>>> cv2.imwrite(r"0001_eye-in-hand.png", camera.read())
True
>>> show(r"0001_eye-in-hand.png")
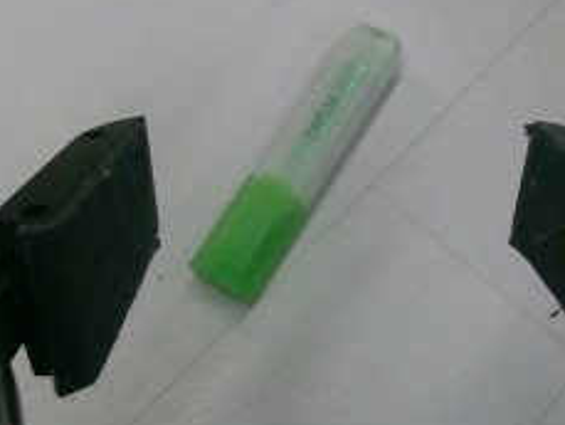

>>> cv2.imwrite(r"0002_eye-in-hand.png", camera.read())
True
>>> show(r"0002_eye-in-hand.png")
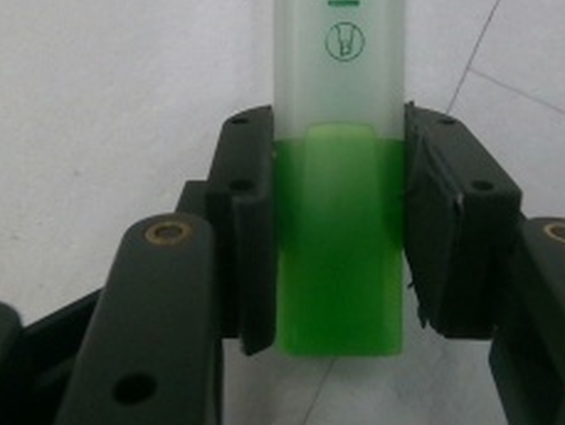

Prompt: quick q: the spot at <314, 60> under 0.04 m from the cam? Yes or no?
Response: no

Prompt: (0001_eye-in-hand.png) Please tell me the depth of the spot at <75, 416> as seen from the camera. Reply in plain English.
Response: I'd estimate 0.176 m.

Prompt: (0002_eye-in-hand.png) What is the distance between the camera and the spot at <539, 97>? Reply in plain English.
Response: 0.105 m.

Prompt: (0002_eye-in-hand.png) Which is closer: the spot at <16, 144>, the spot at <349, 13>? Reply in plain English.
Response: The nearer one is the spot at <349, 13>.

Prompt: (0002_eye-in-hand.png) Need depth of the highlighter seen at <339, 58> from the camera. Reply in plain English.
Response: It's roughly 0.088 m from the lens.

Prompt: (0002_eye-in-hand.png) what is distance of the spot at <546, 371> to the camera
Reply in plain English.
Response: Around 0.068 m.

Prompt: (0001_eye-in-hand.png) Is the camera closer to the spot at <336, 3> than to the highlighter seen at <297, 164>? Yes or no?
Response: no

